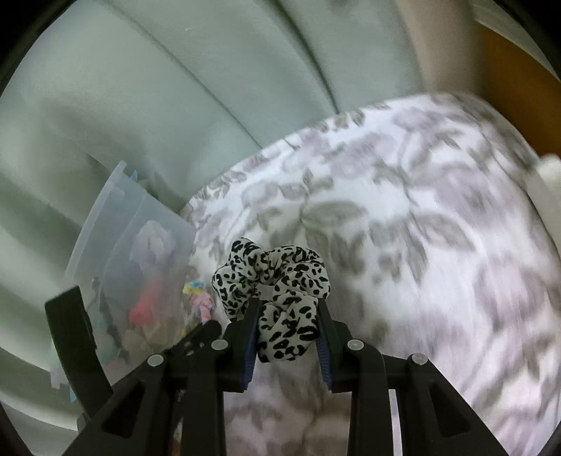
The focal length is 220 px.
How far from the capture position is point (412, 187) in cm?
15.0

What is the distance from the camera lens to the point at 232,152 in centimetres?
29.4

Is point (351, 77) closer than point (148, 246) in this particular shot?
Yes

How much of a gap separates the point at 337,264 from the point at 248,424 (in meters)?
0.16

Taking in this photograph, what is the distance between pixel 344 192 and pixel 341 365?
0.16 metres

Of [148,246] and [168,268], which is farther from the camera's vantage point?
[168,268]

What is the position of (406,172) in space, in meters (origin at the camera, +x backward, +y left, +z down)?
(-0.158, -0.108, -0.063)

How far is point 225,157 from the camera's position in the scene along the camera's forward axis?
11.85 inches

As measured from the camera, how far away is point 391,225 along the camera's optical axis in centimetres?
14.9

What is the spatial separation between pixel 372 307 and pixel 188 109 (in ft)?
1.00

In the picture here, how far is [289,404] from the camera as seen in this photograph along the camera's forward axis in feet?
0.42

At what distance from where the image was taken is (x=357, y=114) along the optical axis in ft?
0.72

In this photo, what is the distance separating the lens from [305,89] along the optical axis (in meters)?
0.20

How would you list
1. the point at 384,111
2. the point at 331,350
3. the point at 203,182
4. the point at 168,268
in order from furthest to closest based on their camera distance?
the point at 203,182 → the point at 168,268 → the point at 384,111 → the point at 331,350

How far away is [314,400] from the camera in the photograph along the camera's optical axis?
122 mm

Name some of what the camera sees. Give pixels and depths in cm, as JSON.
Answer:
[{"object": "puffy leopard-print scrunchie", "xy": [274, 277], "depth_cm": 13.3}]

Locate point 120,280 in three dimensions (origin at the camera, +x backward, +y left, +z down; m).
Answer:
(-0.198, 0.190, 0.040)

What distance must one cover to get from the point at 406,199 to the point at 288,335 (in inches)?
5.32
